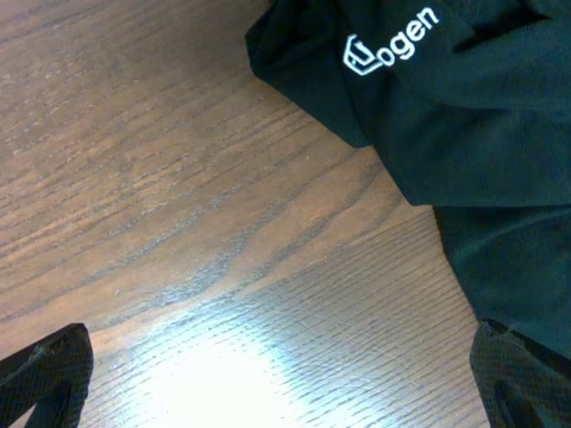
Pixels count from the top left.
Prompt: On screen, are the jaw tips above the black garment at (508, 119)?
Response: No.

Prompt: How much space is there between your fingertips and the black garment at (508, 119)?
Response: Approx. 7.4 inches.

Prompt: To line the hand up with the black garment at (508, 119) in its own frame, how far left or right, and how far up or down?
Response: Right by 4.8 inches / up by 1.2 inches.

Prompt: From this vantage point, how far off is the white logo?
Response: Approx. 7.9 inches.

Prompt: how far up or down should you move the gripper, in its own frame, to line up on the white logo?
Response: Up by 2.3 inches.

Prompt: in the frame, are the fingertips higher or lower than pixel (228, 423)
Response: Higher.

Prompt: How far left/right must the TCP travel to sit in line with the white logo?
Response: Right by 1.7 inches.

